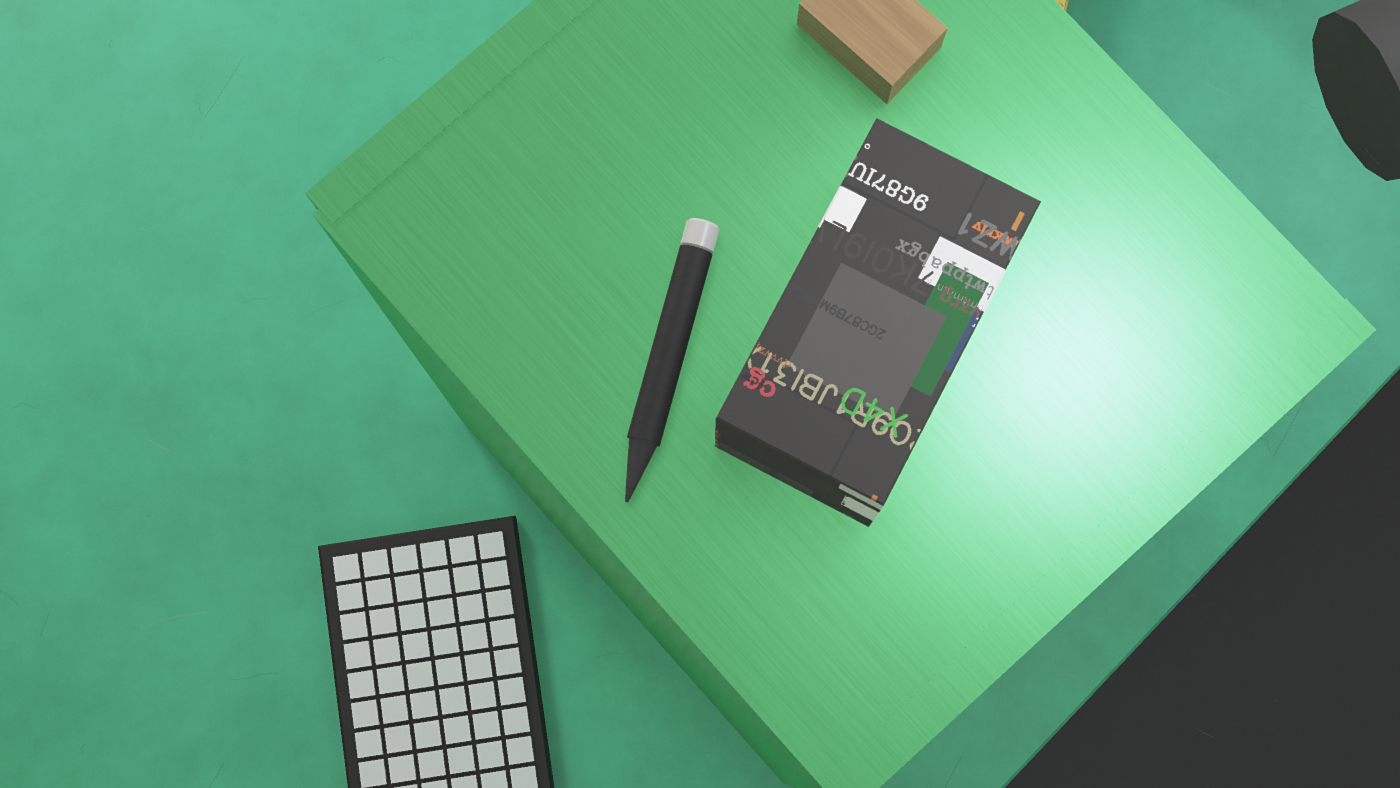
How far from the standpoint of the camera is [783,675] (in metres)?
0.844

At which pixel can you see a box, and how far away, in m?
(873, 322), 0.793 m

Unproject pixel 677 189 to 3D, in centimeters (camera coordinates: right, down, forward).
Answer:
(-0.9, -8.5, 87.8)

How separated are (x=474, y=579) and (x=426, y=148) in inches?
21.39

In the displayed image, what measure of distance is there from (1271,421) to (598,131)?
0.300m

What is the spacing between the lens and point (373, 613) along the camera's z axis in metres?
1.372

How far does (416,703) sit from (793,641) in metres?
0.570

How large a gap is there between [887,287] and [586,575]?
0.636 metres

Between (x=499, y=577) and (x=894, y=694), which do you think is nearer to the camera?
(x=894, y=694)

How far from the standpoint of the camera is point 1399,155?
103.6 centimetres

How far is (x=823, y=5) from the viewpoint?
865mm

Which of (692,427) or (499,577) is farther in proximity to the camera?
(499,577)

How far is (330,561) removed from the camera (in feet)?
4.531

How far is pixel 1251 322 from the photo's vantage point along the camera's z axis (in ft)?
2.847

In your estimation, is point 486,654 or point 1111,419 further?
point 486,654

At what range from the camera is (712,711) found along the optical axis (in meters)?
1.378

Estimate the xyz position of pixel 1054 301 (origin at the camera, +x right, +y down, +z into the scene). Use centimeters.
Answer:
(14.5, -3.8, 86.9)

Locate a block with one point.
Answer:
(875, 38)

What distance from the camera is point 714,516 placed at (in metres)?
0.855
